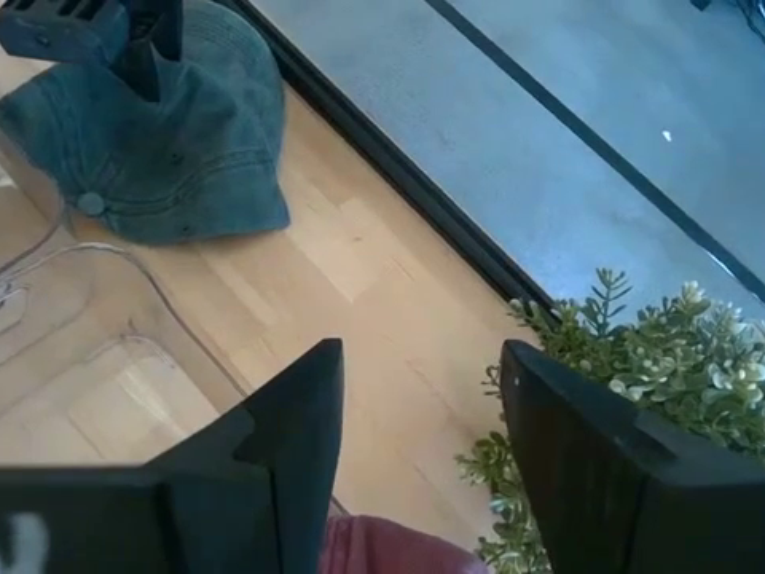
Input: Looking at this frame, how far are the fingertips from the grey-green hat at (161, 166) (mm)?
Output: Something like 326 mm.
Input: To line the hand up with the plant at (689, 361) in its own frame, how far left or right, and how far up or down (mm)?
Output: The alignment correction needed for the plant at (689, 361) in the gripper's own frame is 112 mm right and 41 mm down.
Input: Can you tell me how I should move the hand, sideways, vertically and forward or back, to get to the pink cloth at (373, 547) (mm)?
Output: Should be 12 mm left, 89 mm down and 38 mm forward.
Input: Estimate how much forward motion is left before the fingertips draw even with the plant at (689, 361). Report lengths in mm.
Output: About 83 mm, forward only.
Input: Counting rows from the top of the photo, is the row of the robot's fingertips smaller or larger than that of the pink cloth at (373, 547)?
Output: The row number is smaller for the robot's fingertips.
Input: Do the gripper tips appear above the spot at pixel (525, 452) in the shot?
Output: Yes.
